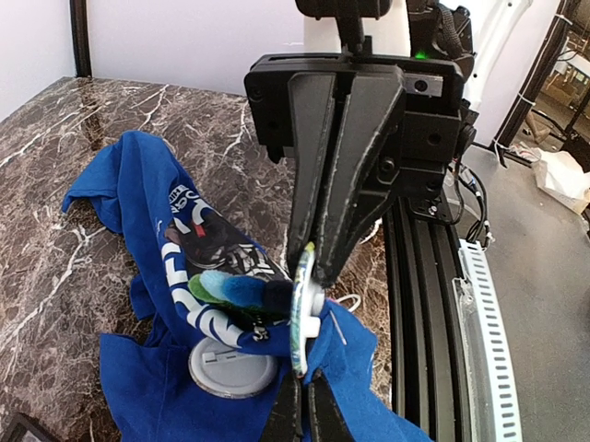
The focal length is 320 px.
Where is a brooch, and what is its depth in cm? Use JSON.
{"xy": [301, 313], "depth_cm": 8.5}
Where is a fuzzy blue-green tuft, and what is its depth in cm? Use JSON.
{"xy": [231, 287], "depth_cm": 11.9}
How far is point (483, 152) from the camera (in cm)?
60.5
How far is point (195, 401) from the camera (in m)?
0.177
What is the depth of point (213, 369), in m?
0.159
